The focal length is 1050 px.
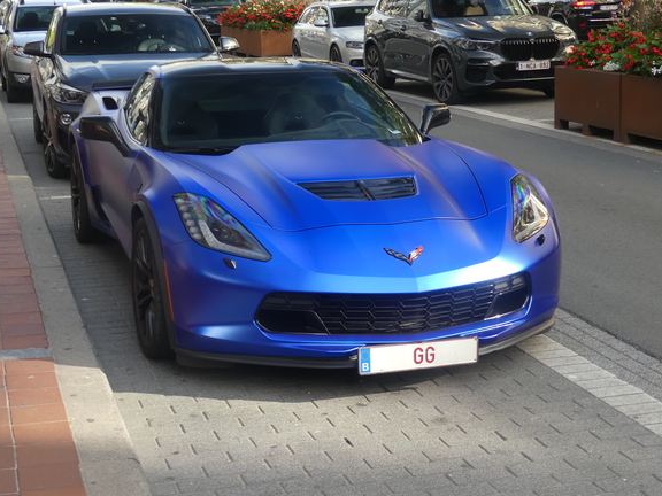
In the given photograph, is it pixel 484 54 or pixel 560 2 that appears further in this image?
pixel 560 2

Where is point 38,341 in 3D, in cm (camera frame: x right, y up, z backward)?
(-147, -47, -527)

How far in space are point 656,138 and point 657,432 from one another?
8.25 metres

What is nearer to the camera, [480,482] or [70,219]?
[480,482]

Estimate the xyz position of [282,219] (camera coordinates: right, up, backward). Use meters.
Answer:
(-0.22, 0.13, -4.69)

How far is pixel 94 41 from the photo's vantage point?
11556 mm

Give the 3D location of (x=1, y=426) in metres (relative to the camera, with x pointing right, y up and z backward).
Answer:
(-1.30, -0.71, -4.15)

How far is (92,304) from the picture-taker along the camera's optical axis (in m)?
6.25

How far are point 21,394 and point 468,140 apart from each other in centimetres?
905

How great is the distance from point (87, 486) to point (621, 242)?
5011 mm

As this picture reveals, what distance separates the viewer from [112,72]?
1050 centimetres

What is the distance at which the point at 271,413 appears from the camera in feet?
14.8

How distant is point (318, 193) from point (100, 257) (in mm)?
2937

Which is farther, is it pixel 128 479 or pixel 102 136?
pixel 102 136

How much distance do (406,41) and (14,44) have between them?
655 centimetres

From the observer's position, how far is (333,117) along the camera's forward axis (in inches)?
240

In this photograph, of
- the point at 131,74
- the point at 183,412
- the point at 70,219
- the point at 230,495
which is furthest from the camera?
the point at 131,74

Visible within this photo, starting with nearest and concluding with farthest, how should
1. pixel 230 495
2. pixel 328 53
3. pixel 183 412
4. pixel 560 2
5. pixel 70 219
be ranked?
pixel 230 495 → pixel 183 412 → pixel 70 219 → pixel 328 53 → pixel 560 2

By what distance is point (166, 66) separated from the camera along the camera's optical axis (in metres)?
6.65

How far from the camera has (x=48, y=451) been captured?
3892 millimetres

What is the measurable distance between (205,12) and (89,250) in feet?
88.5

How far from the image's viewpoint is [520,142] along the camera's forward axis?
12583mm

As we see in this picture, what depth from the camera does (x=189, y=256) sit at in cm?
466
